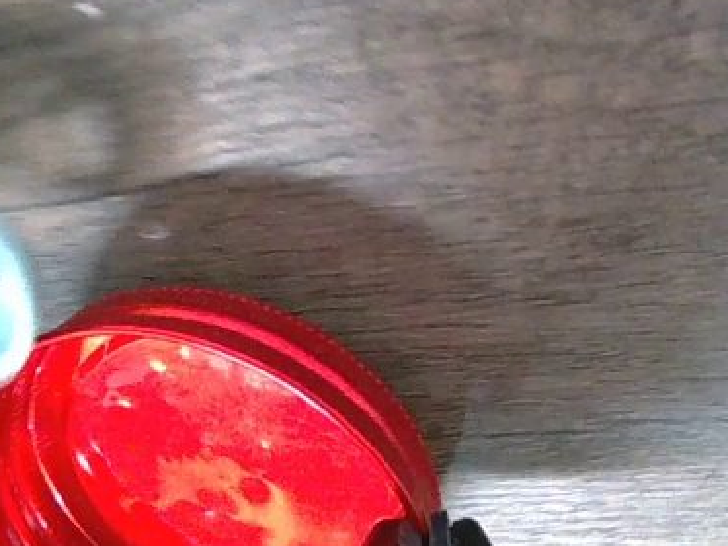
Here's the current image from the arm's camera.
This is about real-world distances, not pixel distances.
Straight-line distance, the spot at pixel [178, 155] to the spot at pixel [668, 0]: two inches.
The distance between the camera and the spot at pixel [188, 496] comes out to five inches.
Measured from the camera, the spot at pixel [90, 233] is four inches away.
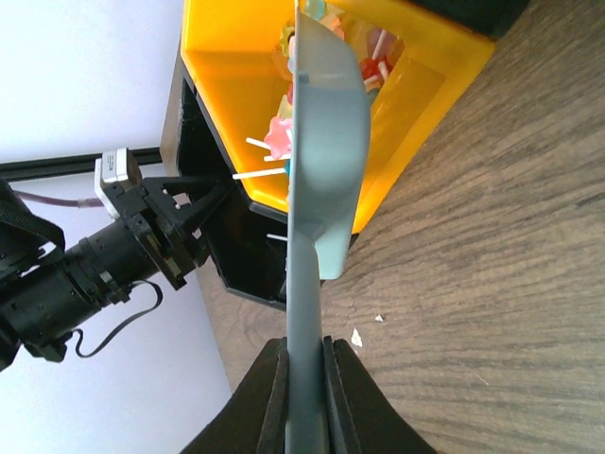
Straight-line distance, the spot at pixel [51, 213] to the spot at pixel [58, 33]: fifteen inches.
The distance between the camera and the spot at pixel [383, 294] comes out to ten inches.
Measured from the camera, the spot at pixel [299, 318] is four inches away.
